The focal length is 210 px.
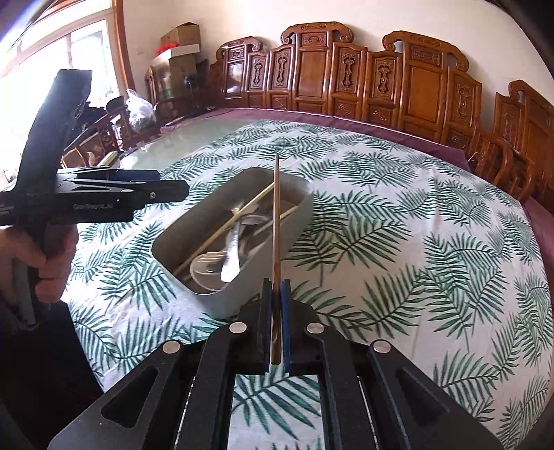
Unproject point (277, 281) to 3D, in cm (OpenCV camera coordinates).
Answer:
(0.1, 2.8, 12.3)

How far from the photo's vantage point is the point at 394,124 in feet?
3.12

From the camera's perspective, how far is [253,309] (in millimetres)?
95

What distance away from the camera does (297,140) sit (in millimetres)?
541

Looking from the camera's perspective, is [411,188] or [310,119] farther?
[310,119]

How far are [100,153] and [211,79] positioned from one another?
4.101 feet

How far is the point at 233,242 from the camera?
0.23 m

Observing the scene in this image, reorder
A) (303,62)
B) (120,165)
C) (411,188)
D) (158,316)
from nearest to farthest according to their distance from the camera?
(158,316) → (411,188) → (120,165) → (303,62)

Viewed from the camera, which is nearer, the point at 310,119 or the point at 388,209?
the point at 388,209

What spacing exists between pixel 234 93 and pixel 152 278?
176.0 cm

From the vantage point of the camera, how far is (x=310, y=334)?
77 millimetres

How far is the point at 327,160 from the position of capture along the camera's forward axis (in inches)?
17.39

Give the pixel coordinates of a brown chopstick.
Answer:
(276, 221)

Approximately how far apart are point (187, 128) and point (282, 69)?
2.928ft

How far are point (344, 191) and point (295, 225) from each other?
15.0 cm

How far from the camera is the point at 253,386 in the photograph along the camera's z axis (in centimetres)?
15.7

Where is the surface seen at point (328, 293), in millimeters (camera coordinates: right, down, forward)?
(58, 65, 223)

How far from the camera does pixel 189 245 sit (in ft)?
0.89
